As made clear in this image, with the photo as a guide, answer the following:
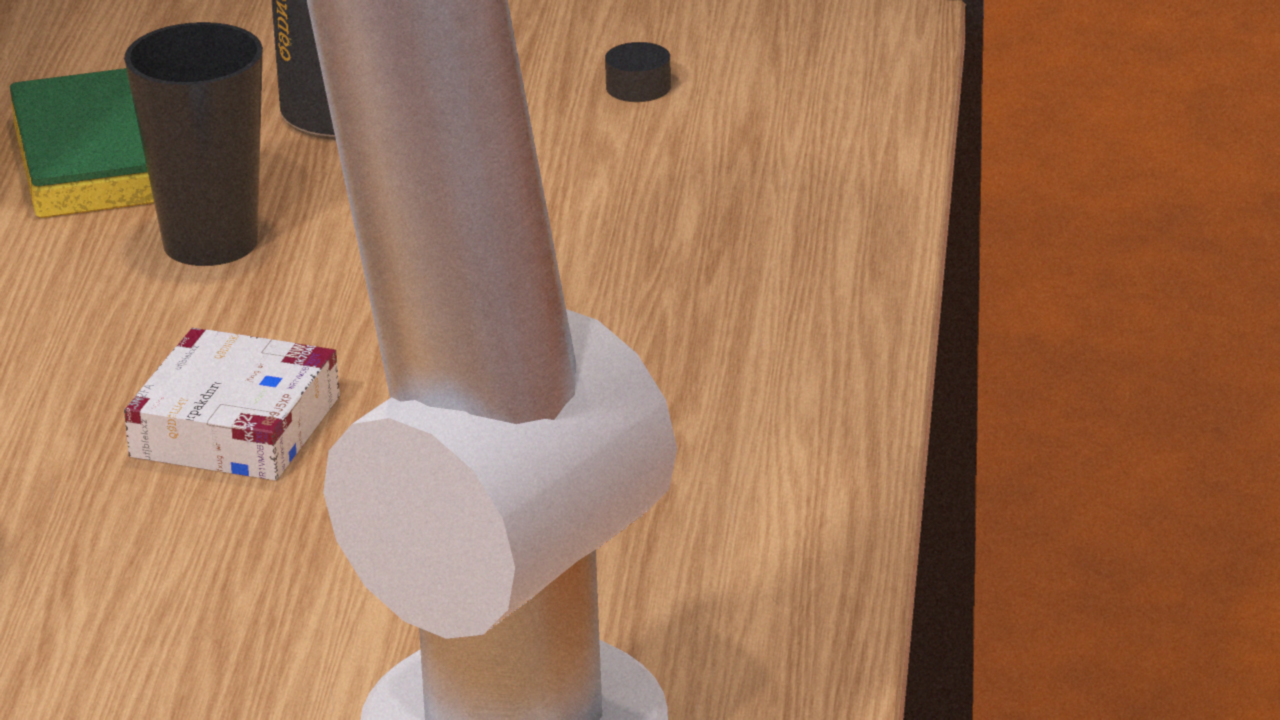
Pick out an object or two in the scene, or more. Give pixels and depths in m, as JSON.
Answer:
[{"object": "sponge", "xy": [80, 143], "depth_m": 2.294}, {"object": "box", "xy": [232, 403], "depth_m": 2.058}]

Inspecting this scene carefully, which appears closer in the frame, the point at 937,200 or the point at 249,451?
the point at 249,451

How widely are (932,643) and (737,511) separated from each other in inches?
27.71

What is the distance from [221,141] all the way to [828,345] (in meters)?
0.324

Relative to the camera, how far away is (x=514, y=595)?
1715mm

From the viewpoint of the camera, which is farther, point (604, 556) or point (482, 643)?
point (604, 556)

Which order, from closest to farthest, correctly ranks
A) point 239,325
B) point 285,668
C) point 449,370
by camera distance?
1. point 449,370
2. point 285,668
3. point 239,325

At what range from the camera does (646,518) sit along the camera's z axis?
201.4 cm

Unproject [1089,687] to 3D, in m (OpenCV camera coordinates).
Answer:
(0.335, 0.244, 3.229)

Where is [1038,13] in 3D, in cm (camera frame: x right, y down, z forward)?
(38.6, -33.5, 419.4)

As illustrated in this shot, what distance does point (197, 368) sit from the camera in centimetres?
208.7

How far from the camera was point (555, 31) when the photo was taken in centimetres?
244.9

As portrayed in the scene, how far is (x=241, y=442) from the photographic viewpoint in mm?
2044

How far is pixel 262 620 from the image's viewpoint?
195.0cm

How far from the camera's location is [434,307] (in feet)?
5.561

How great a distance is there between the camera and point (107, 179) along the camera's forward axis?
227.4cm

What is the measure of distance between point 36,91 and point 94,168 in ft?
0.324

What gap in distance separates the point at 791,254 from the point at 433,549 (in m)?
0.535
